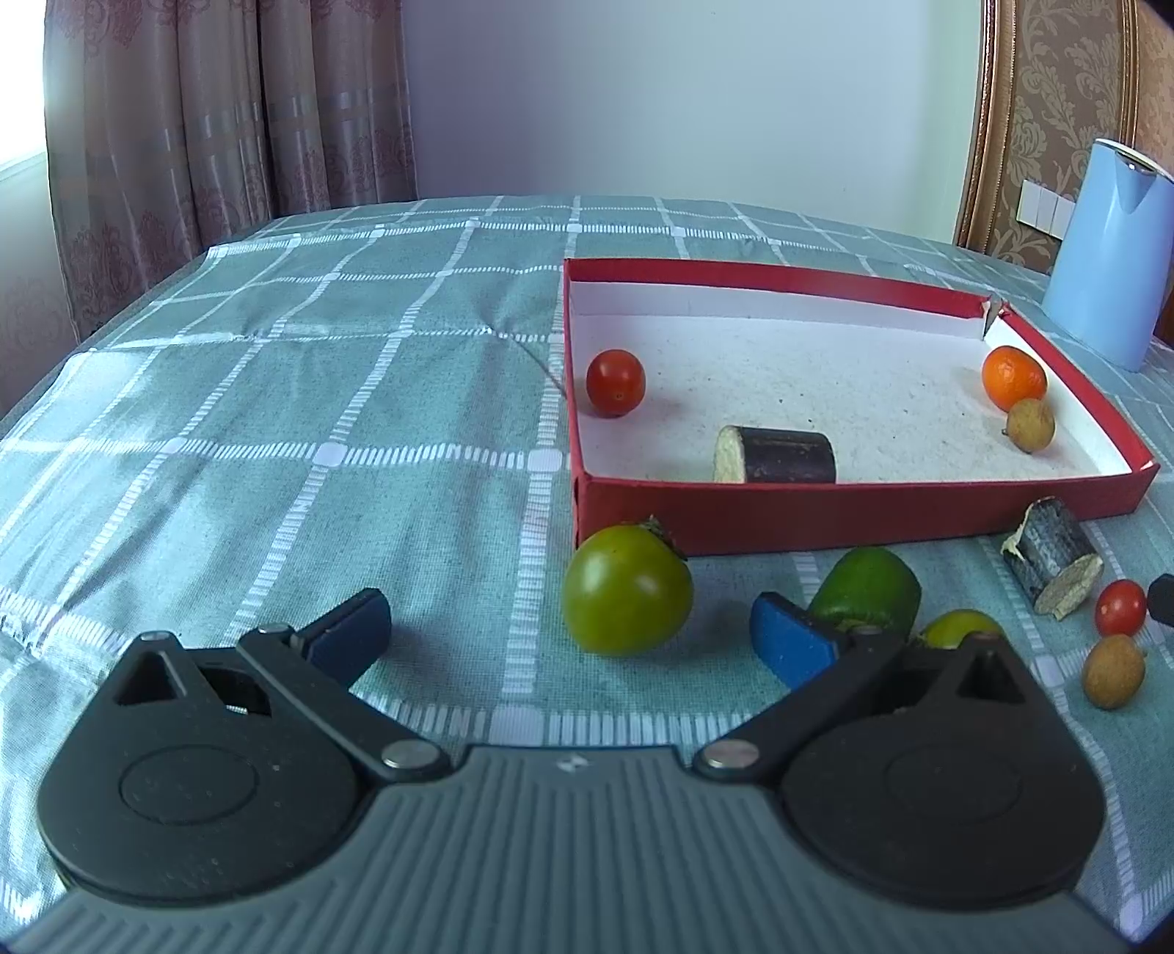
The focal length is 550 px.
Query: If the green tomato at x=625, y=584 is going to bump into the cut green fruit at x=870, y=588 by moving sideways, it has to move which way in the picture, right or left?
Result: right
Query: A tray lid slides in from the camera's right side. Which is hidden first: the green tomato at x=625, y=584 or the cut green fruit at x=870, y=588?
Result: the cut green fruit
